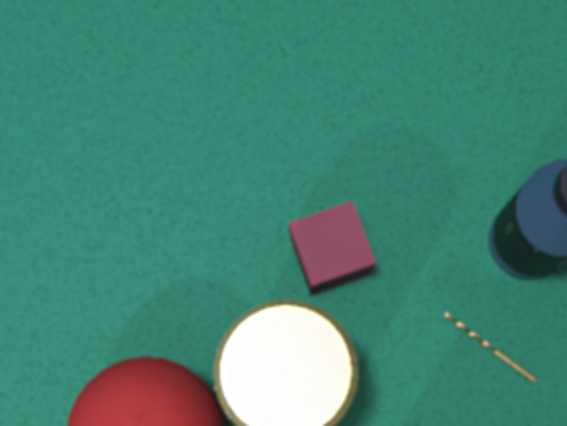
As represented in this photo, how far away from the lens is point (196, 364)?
1.761 ft

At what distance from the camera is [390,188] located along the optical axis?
0.56 metres

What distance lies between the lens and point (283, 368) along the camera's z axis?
0.41 m

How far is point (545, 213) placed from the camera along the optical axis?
1.484 ft

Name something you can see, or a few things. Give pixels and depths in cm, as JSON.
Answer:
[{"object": "cube", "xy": [331, 249], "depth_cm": 51.3}, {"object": "bottle", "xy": [555, 217], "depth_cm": 44.8}]

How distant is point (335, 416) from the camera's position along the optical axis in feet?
1.35

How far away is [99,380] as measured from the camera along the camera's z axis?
1.557ft

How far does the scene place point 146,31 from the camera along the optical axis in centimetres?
58.8
